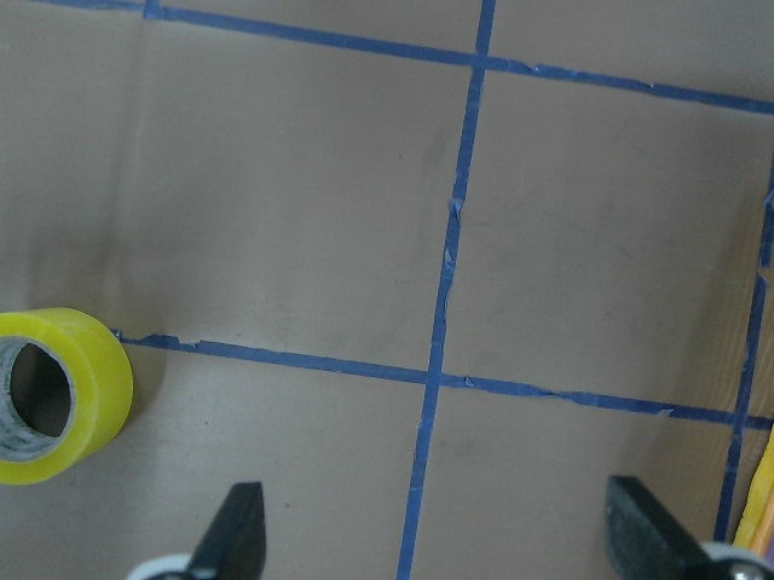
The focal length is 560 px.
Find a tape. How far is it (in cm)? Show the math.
Position in the image: (90, 355)
Endpoints: (66, 308), (66, 468)
Apparent span = 468 - 308 = 160 px
Actual span ≈ 10.9 cm
Depth = focal length · actual span / apparent span = 560 · 10.9 / 160 = 38.1 cm
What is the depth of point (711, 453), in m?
0.424
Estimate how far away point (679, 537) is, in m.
0.113
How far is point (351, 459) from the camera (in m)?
0.416
